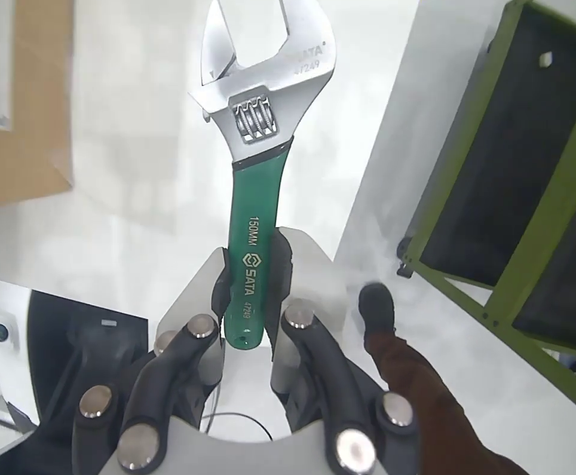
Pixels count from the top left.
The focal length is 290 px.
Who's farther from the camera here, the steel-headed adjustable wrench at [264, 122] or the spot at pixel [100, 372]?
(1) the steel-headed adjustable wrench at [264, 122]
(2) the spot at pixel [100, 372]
2
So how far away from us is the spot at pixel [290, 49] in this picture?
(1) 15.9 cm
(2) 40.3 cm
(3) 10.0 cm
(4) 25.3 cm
3
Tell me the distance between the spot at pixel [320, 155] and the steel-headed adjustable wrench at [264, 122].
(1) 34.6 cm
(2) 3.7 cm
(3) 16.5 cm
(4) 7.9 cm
3
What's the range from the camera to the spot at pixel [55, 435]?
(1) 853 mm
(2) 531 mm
2
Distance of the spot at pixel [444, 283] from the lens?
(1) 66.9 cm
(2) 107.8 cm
1
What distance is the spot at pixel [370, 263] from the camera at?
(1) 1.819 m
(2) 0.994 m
2
